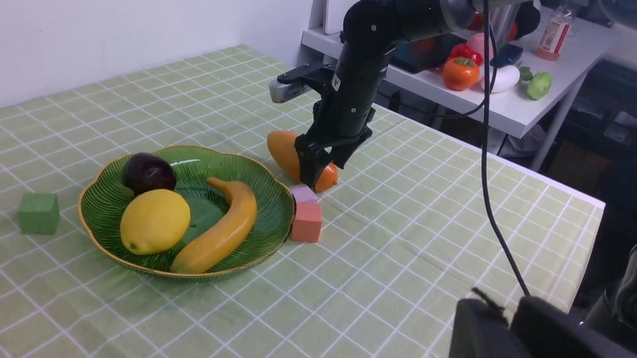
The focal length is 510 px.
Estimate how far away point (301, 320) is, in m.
0.566
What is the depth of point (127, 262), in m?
0.527
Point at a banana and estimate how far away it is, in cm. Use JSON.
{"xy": [209, 248], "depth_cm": 55.2}
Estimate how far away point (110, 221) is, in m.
0.591
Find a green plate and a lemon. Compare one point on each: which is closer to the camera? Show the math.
Green plate: pixel (199, 163), depth ≈ 68.2 cm
Lemon: pixel (156, 217), depth ≈ 55.1 cm
Compare the depths: 55.1 < 68.2
Closer to the camera: lemon
